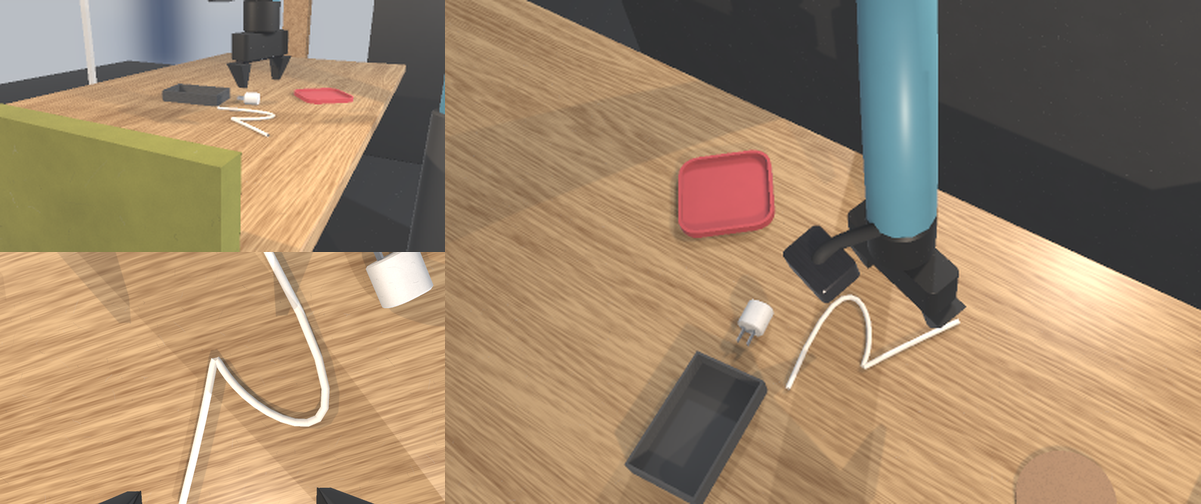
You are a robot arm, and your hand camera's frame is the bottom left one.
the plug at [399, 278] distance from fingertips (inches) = 7
